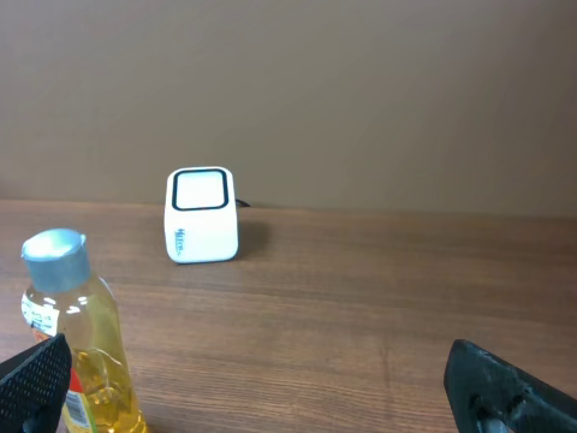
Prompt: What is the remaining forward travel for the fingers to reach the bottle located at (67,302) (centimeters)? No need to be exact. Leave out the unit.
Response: 10

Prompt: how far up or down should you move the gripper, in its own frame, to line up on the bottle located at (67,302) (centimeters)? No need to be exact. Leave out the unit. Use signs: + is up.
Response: -6

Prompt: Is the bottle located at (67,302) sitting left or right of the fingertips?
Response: left

